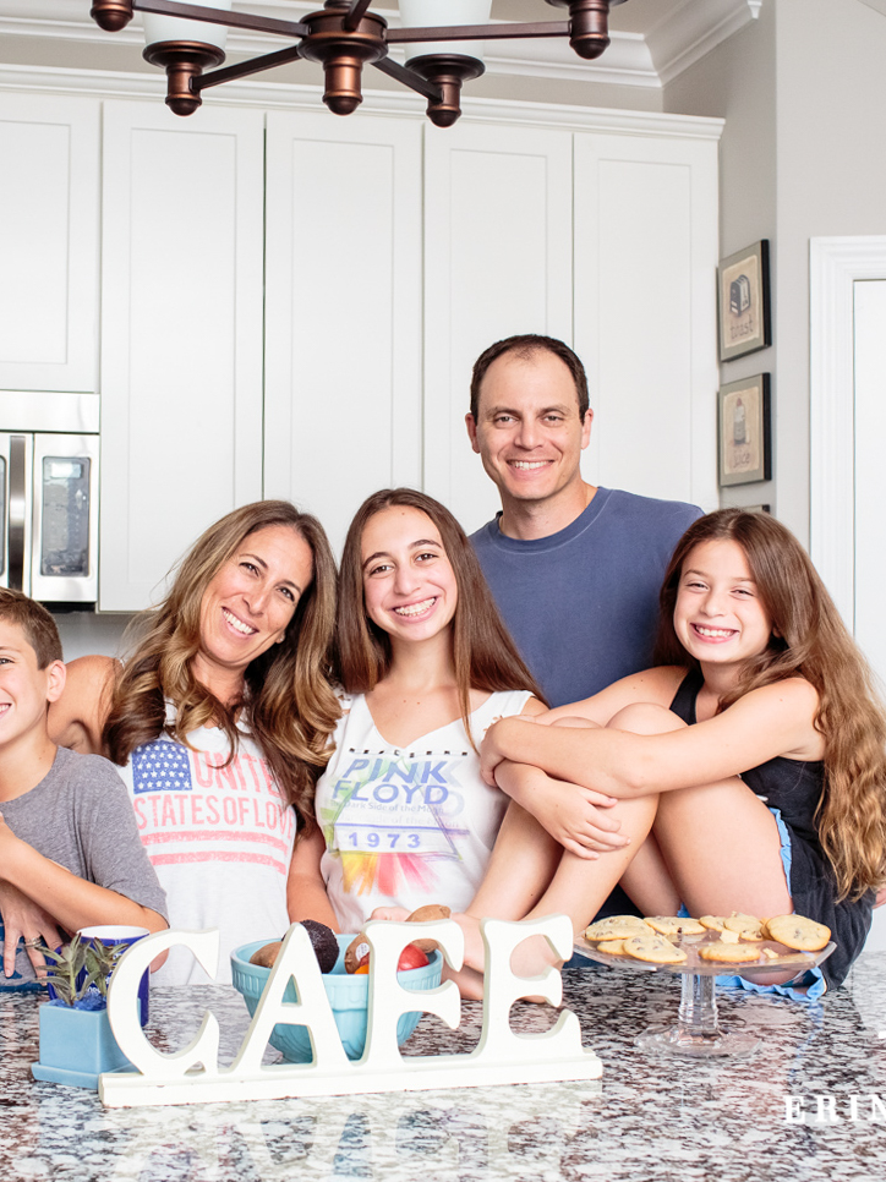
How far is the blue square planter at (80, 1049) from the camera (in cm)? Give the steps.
Endpoints: (31, 1068), (131, 1067)
Real span: about 7.7 cm
Span in the image = sqrt((131 - 31)^2 + (1068 - 1067)^2) = 100 px
Focal length: about 1330 px
Depth = focal length * real span / span in the image = 1330 * 7.7 / 100 = 102.4 cm
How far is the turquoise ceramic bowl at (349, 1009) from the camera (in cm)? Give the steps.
Endpoints: (231, 968), (441, 979)
Real span: about 16.8 cm
Span in the image = sqrt((441 - 231)^2 + (979 - 968)^2) = 210 px
Depth = focal length * real span / span in the image = 1330 * 16.8 / 210 = 106.4 cm
